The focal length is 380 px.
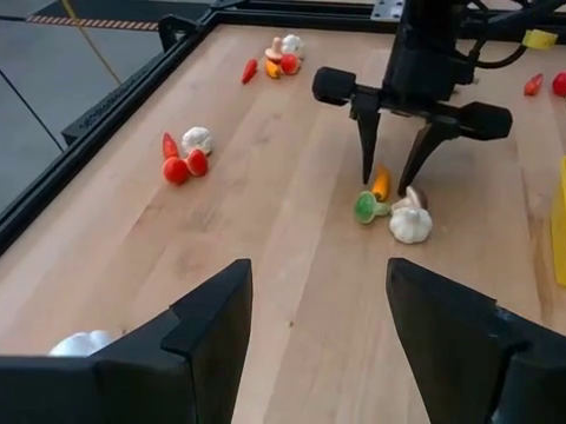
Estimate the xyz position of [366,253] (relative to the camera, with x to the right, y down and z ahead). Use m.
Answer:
(0.076, 0.038, 0.350)

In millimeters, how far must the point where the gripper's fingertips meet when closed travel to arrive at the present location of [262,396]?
201

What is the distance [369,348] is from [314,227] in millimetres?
127

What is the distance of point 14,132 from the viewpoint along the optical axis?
7.165 ft

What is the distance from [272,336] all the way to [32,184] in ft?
1.06

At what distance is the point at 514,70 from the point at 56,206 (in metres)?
0.63

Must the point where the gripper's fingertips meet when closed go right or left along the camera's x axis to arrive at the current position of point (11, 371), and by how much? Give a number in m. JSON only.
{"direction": "left", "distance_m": 0.035}

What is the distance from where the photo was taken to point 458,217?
370 millimetres

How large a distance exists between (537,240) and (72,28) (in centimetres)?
376.3

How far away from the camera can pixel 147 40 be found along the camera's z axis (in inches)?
113.08

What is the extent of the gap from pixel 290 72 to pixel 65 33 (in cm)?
331.8

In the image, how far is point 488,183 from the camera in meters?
0.40

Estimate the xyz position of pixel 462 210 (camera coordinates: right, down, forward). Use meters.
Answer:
(0.178, -0.002, 0.376)

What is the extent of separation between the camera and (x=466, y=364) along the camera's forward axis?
0.223 feet

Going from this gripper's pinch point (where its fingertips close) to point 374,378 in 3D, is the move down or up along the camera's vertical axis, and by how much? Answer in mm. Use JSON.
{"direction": "down", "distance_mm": 101}

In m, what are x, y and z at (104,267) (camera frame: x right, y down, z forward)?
(-0.169, 0.053, 0.360)

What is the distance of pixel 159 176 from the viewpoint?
44.4cm

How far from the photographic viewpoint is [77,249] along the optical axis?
1.242 feet

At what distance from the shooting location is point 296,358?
290 mm

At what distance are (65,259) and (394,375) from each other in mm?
317

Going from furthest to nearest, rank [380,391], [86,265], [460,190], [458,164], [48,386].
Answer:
[458,164], [460,190], [86,265], [380,391], [48,386]

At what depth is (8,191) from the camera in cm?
184.0

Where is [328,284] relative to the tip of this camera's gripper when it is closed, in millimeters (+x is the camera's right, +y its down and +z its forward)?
(29, 43, 222)

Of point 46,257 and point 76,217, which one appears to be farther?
point 76,217

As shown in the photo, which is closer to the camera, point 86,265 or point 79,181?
point 86,265

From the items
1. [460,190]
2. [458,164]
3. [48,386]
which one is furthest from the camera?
[458,164]

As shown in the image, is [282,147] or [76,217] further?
[282,147]
